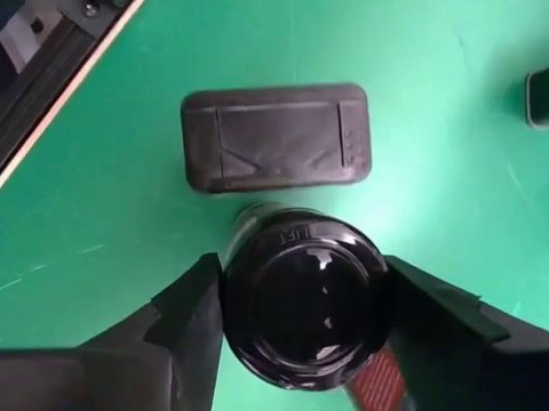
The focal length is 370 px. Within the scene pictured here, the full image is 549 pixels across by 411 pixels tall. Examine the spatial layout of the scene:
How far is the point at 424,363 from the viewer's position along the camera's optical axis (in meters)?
0.078

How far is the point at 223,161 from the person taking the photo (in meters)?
0.103

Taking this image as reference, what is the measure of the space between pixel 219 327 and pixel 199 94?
0.210 feet

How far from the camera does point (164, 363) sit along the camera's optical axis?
62mm

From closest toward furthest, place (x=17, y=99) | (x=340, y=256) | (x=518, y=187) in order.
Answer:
(x=340, y=256) → (x=17, y=99) → (x=518, y=187)

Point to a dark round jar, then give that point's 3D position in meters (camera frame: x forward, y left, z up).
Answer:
(305, 293), at (0.091, -0.008, -0.022)

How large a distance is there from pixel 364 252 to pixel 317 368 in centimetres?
3.1

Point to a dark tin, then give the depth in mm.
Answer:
[275, 138], 105 mm

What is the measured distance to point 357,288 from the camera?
0.091 metres

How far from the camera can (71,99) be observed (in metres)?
0.176

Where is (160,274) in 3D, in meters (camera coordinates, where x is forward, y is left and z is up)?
(0.186, 0.057, -0.035)

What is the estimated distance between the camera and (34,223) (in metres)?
0.178

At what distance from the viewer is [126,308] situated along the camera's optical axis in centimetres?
18.5

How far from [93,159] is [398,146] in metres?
0.154

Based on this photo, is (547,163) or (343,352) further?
(547,163)

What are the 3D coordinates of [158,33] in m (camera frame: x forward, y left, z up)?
(0.179, 0.056, 0.083)

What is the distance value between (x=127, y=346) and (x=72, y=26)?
0.559 ft

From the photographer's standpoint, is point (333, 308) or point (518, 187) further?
point (518, 187)

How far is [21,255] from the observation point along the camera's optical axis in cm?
17.8
